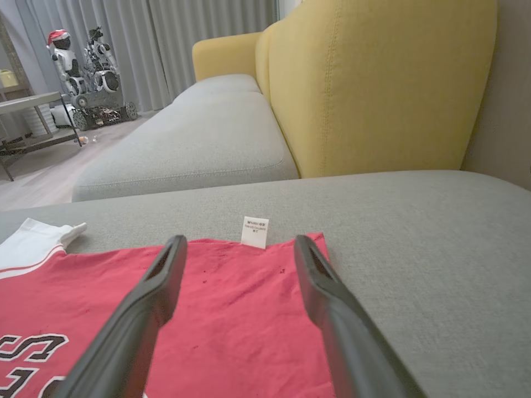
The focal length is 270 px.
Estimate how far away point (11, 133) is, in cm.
272.1
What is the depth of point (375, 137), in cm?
50.5
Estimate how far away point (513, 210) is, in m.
0.306
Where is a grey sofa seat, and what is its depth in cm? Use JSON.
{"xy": [461, 253], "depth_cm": 25.2}
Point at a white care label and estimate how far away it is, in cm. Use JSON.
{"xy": [254, 231], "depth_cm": 27.8}
